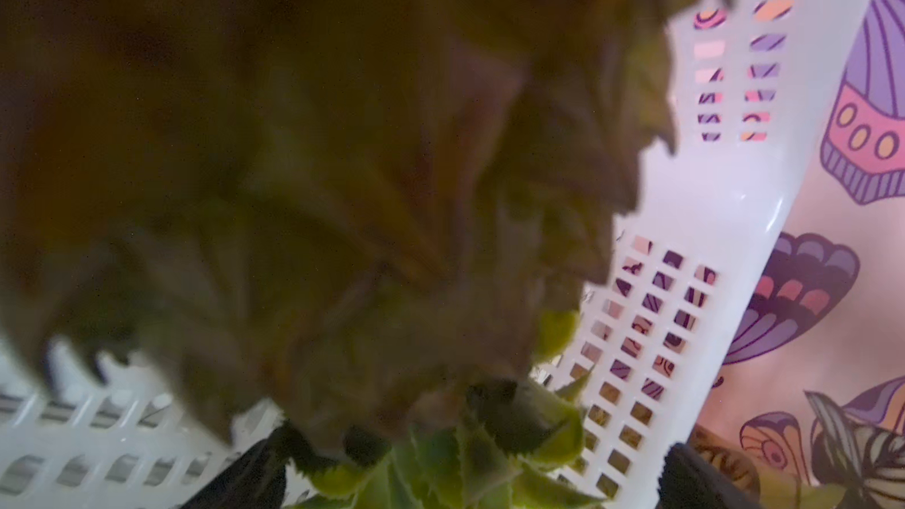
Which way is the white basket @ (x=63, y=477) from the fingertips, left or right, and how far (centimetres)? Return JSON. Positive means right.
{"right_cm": -10.4}
